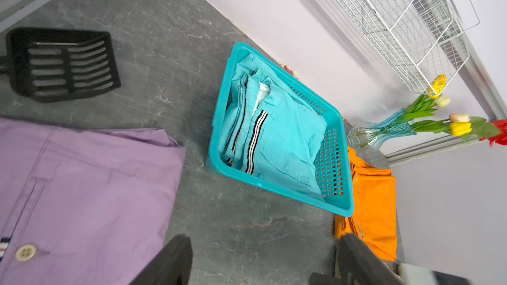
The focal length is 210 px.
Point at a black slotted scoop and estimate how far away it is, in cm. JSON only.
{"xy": [62, 64], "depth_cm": 31.4}
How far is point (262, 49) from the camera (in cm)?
67.2
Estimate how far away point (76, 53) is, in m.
0.329
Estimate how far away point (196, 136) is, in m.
0.416
